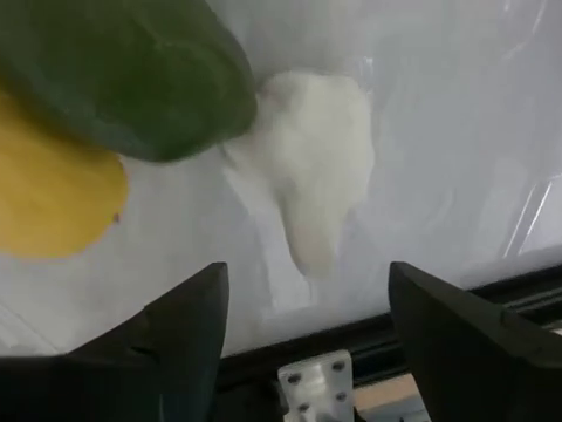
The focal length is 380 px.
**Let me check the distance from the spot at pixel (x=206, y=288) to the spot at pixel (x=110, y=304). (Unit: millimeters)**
Somewhere around 133 mm.

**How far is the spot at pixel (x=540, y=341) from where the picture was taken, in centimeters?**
Close to 6.5 cm.

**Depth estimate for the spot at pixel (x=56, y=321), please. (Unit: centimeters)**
Its depth is about 19.4 cm.

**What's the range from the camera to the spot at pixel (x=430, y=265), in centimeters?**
About 23.1 cm from the camera.

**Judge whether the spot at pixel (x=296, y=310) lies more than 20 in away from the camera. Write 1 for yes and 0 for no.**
0

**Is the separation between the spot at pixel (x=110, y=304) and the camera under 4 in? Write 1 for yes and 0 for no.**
0

